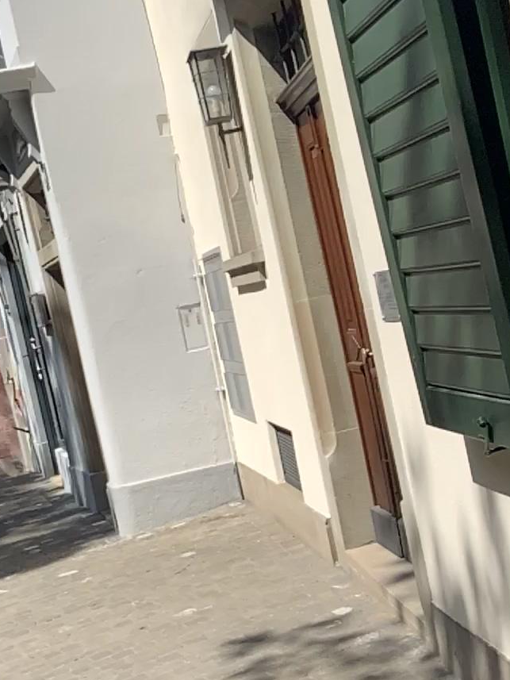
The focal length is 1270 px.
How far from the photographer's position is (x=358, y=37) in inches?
112

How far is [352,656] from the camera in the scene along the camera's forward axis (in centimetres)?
428

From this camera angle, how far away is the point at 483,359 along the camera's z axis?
2648mm

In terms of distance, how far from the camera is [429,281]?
286 cm

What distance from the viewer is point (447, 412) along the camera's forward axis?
2978 millimetres

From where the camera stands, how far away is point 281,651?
4.55m

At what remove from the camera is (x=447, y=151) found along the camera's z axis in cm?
256

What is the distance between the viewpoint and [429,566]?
13.4ft
